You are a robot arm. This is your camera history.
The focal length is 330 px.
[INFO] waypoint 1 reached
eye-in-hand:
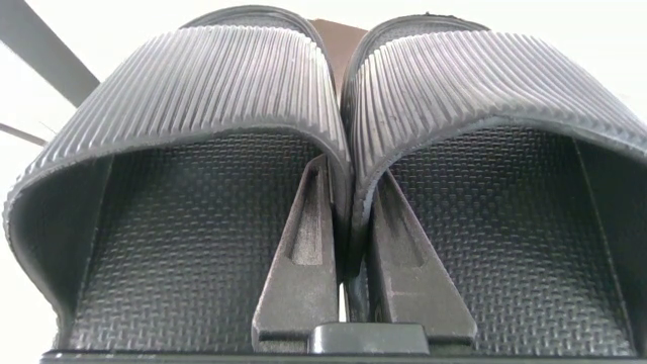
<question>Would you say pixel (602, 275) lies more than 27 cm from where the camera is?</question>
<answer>No.</answer>
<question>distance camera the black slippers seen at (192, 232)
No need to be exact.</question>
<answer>12 cm.</answer>
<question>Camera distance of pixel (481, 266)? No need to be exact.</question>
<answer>11 cm.</answer>
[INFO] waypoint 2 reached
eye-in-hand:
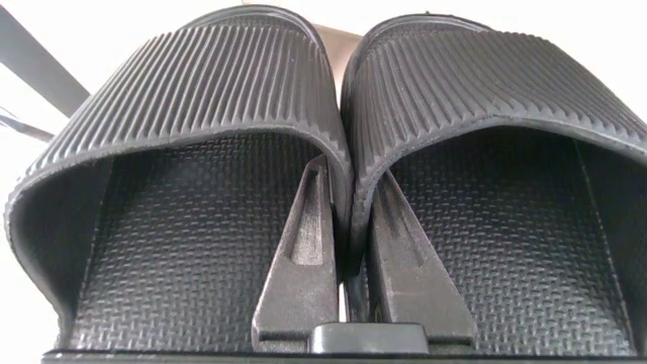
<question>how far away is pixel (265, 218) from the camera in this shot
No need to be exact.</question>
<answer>12 cm.</answer>
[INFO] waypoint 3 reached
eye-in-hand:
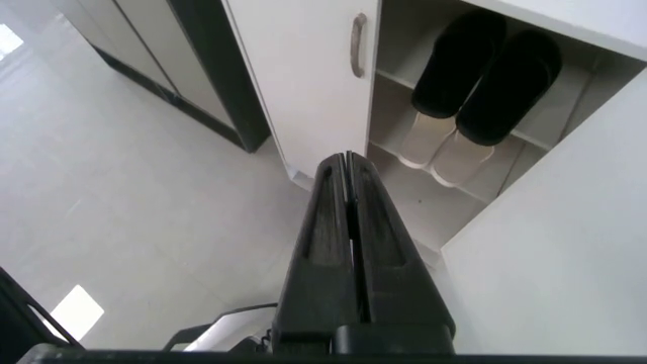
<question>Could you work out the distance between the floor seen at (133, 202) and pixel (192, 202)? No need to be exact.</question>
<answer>24 cm.</answer>
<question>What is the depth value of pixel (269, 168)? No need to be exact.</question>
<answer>121 cm.</answer>
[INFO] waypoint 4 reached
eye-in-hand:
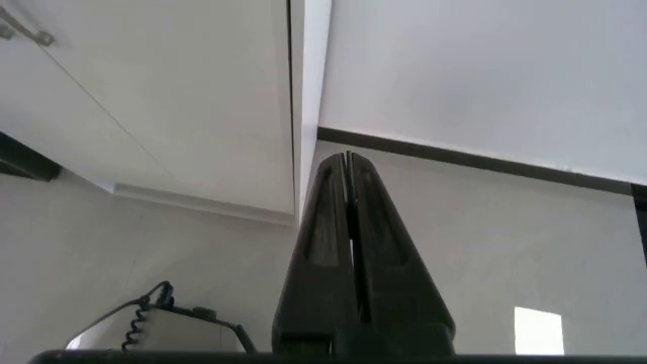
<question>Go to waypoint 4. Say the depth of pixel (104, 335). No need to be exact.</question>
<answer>88 cm.</answer>
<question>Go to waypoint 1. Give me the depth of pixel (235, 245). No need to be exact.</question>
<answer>12 cm.</answer>
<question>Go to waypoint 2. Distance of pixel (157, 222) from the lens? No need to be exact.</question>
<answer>13 cm.</answer>
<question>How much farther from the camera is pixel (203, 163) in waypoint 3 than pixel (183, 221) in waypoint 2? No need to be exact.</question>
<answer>113 cm.</answer>
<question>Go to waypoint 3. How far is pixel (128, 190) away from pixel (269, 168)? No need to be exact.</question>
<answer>56 cm.</answer>
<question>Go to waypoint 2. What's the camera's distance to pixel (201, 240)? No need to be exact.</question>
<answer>12 cm.</answer>
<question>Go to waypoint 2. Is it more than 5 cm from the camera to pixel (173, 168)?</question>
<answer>Yes.</answer>
